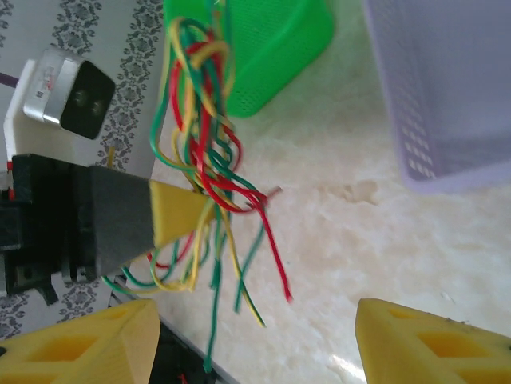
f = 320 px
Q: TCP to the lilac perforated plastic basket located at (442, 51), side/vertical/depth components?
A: right by 18.6 cm, then up by 6.7 cm, then forward by 27.0 cm
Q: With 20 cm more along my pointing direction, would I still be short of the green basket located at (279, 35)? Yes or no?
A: yes
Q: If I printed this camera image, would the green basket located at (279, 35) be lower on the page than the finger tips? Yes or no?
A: no
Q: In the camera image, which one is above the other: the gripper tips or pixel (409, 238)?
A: pixel (409, 238)
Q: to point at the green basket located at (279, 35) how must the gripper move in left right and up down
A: right by 2.7 cm, then up by 8.1 cm
